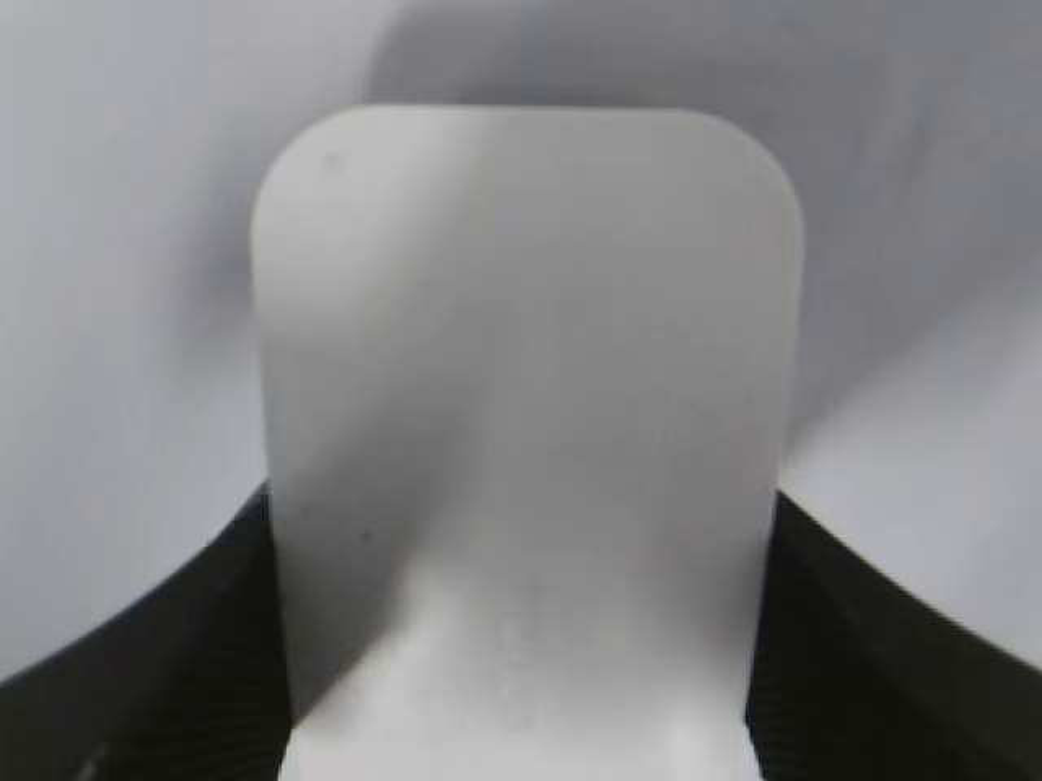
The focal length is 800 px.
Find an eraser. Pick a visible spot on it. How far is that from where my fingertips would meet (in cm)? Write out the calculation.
Where the fingertips would meet: at (517, 528), depth ≈ 12.1 cm
Eraser: at (521, 425), depth ≈ 9.3 cm
Forward = object depth - fingertip depth = 9.3 - 12.1 = -2.8 cm
Right of the fingertips ≈ 0.1 cm
Down from the fingertips ≈ -1.8 cm
Straight-line distance = √(forward² + right² + down²) = √((-2.8)² + 0.1² + (-1.8)²) = 3.3 cm
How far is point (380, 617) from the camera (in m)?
0.099
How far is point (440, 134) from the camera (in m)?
0.088
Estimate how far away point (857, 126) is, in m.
0.133
